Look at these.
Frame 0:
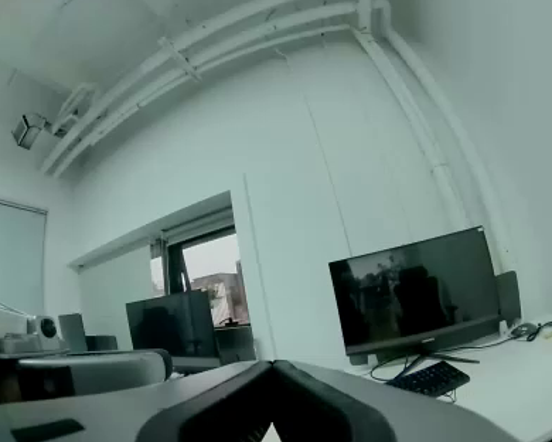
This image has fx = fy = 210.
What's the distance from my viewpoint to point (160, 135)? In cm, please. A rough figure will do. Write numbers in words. one hundred sixty-nine centimetres
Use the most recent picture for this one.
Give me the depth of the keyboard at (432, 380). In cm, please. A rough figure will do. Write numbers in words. forty-six centimetres
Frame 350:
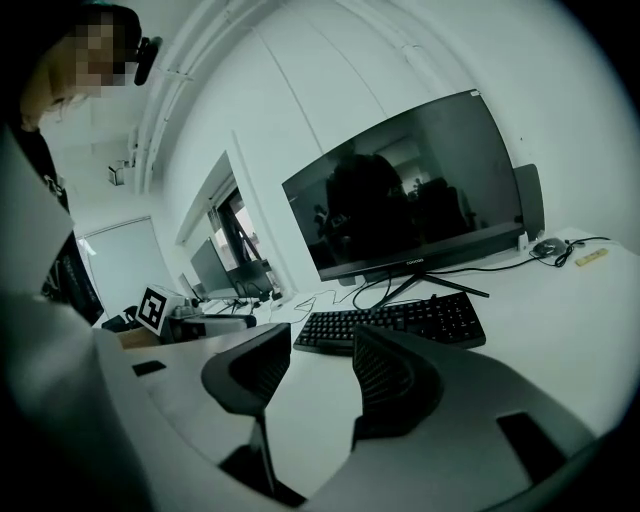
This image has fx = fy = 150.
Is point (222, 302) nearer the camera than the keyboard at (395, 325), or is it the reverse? the keyboard at (395, 325)
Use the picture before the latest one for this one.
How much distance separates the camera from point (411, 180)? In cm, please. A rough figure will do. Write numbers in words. one hundred one centimetres
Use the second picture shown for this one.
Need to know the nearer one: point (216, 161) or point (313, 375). point (313, 375)
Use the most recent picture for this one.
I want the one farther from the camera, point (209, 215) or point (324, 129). point (209, 215)
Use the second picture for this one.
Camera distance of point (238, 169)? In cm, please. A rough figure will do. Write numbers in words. eighty-two centimetres
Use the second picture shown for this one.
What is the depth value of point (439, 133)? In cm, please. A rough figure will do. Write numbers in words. twenty-four centimetres
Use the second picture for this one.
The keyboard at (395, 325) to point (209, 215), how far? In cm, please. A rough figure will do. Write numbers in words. one hundred ninety-one centimetres
